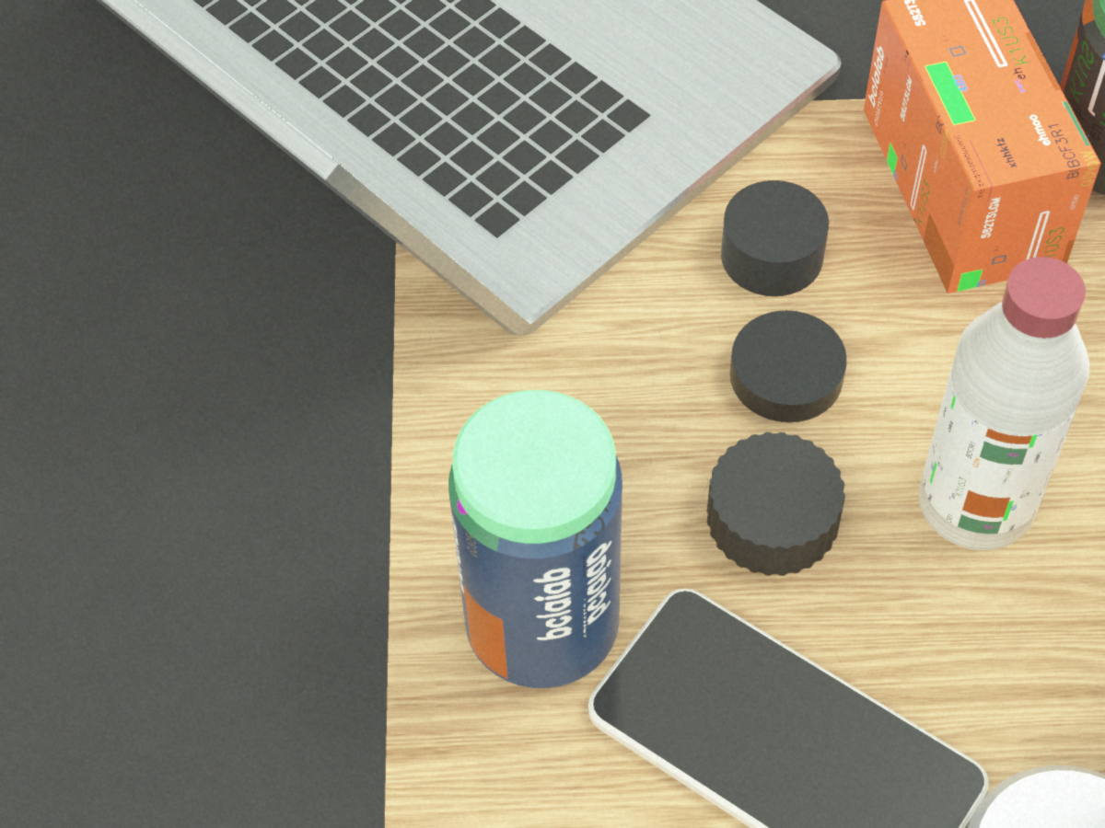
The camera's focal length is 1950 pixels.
Q1. Are the camera and the cylinder at 774,237 separated by more than 70 cm?
A1. Yes.

Q2. Compare the depth of the surface at 426,18 and the jar at 538,536. Which is farther?
A2. surface at 426,18

Q3. Find the distance between the cap at 787,366 and the jar at 538,536. Measure in centimetres.
A3. 22.7

Q4. Quick one: depth of the cap at 787,366 (centimetres)?
A4. 91.5

Q5. please estimate depth for the box at 977,137
Measure in centimetres.
A5. 90.4

